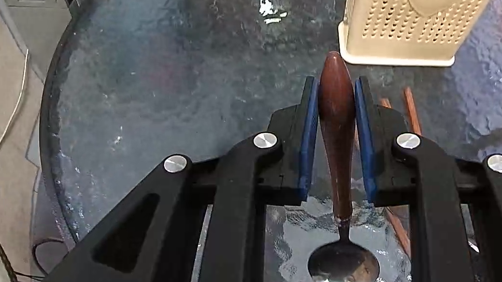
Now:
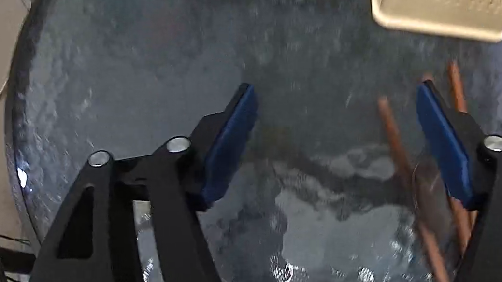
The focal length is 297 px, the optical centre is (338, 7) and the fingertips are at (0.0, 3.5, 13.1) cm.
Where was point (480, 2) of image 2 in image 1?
[426, 36]
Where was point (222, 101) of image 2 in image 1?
[226, 135]
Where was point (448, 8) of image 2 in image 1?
[400, 43]
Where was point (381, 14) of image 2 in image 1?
[347, 53]
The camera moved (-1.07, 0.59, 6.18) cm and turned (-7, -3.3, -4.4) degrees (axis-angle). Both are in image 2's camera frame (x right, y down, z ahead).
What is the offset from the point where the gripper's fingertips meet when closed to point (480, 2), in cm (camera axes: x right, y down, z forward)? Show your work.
Match in image 1: (426, 36)
Lens distortion: too large to triangulate
Estimated depth ≈ 22.1 cm
Right of the camera ≈ 11.4 cm
Down from the camera ≈ -0.4 cm
Offset = (right, down, depth) - fingertips = (11.4, -0.4, 22.1) - (0.0, 3.5, 13.1) = (11.4, -3.9, 9.0) cm
Between the fingers? no
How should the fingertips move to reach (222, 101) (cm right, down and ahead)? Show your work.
Match in image 1: (226, 135)
Lens distortion: too large to triangulate
Estimated depth ≈ 17.5 cm
Right of the camera ≈ -7.5 cm
Down from the camera ≈ 6.1 cm
Offset = (right, down, depth) - fingertips = (-7.5, 6.1, 17.5) - (0.0, 3.5, 13.1) = (-7.5, 2.6, 4.4) cm
Between the fingers? no
